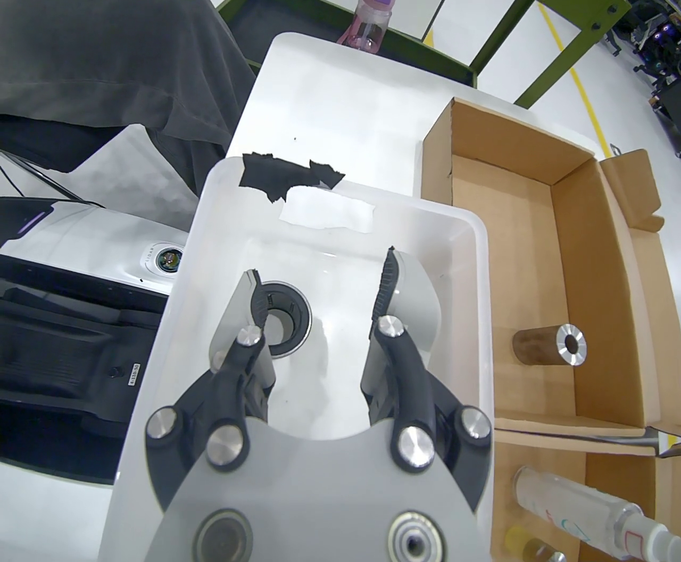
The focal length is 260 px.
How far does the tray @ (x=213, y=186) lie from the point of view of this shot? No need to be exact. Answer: 0.16m
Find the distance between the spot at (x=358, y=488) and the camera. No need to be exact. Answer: 0.05m
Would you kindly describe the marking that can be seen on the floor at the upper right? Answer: A yellow line
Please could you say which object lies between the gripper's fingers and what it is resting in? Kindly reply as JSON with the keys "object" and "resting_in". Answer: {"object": "hollow dark ring-shaped part", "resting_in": "white plastic bin"}
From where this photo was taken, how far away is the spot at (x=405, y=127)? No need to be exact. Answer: 0.35m
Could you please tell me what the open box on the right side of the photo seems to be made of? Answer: Brown cardboard
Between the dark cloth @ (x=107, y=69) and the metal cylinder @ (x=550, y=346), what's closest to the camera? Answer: The metal cylinder
